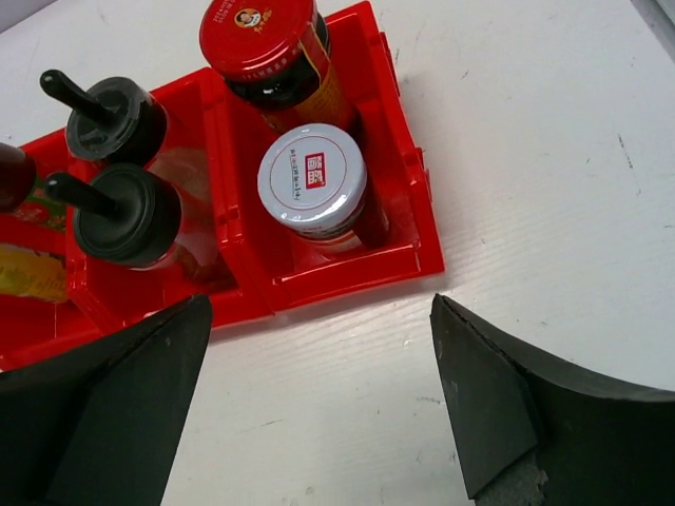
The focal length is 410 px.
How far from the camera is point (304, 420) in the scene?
0.29 metres

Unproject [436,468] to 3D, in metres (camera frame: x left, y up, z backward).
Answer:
(-0.062, -0.132, -0.259)

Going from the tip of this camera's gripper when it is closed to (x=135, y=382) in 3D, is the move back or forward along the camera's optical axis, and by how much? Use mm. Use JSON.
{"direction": "back", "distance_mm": 54}

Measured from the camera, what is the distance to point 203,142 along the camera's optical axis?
1.051ft

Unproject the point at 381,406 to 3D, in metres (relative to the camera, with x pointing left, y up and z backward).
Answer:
(-0.029, -0.099, -0.278)

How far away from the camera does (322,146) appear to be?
0.23 meters

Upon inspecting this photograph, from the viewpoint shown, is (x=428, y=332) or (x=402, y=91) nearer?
(x=428, y=332)

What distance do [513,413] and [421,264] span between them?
175 mm

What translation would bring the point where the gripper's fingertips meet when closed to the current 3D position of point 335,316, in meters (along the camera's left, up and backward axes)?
(-0.005, -0.025, -0.153)

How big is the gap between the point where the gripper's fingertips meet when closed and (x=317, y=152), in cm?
10.7

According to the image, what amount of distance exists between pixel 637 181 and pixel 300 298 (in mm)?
233

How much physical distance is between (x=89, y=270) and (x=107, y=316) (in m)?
0.04

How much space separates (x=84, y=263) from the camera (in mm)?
282

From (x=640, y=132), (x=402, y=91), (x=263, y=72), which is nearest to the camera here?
(x=263, y=72)

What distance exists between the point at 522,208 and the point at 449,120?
88 mm

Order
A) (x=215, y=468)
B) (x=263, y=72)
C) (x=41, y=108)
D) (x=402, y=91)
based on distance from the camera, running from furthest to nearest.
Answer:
(x=41, y=108)
(x=402, y=91)
(x=215, y=468)
(x=263, y=72)

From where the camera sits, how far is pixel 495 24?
1.056 ft

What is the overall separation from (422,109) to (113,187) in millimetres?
227

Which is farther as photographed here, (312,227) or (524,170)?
(524,170)

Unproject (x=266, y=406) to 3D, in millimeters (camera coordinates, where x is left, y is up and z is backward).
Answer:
(52, -108, -301)

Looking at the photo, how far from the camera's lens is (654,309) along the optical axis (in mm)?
245

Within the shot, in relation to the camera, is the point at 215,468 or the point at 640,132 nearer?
the point at 640,132

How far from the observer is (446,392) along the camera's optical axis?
132mm

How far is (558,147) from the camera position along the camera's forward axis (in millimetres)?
285

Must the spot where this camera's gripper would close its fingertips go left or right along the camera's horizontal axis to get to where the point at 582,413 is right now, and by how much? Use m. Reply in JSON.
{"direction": "right", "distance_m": 0.041}

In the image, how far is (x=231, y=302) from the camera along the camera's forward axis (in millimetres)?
282

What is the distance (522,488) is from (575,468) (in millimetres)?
20
